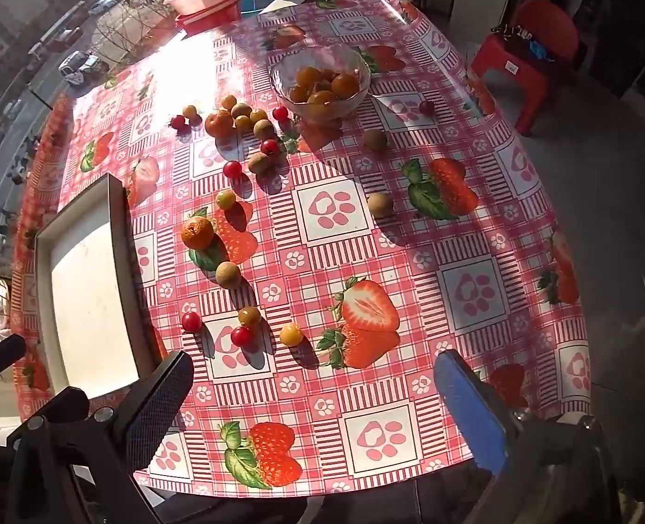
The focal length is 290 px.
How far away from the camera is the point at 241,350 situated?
274 mm

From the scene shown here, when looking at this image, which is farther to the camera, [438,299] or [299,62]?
[299,62]

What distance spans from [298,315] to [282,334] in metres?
0.027

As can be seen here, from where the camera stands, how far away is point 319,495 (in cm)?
22.4

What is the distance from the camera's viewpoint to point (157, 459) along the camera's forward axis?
245 mm

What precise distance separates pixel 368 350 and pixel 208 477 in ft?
0.768

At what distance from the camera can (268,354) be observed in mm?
271

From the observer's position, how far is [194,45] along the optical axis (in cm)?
41.6

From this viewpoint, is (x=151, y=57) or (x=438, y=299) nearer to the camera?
(x=438, y=299)

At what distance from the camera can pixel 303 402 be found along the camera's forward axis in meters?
0.256

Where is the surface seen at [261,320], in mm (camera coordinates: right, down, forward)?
(-61, 58, 279)

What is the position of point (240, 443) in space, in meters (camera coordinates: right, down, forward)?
(-0.085, 0.191, 0.248)

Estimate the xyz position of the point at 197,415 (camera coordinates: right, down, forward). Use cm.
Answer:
(-13.6, 16.8, 25.9)

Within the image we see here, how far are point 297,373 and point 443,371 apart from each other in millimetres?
195

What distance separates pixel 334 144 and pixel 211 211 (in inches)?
6.52

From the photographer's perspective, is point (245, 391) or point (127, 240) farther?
point (127, 240)

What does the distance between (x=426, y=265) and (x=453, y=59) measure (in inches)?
12.33

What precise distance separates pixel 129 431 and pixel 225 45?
1.926 ft

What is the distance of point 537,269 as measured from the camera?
0.254 meters

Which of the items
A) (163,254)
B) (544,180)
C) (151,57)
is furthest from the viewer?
(544,180)

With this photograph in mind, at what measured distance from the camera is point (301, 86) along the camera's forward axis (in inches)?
12.82

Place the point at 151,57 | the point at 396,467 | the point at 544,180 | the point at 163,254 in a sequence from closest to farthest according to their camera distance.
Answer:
the point at 396,467
the point at 163,254
the point at 151,57
the point at 544,180

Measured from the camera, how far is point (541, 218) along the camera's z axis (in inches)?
9.85
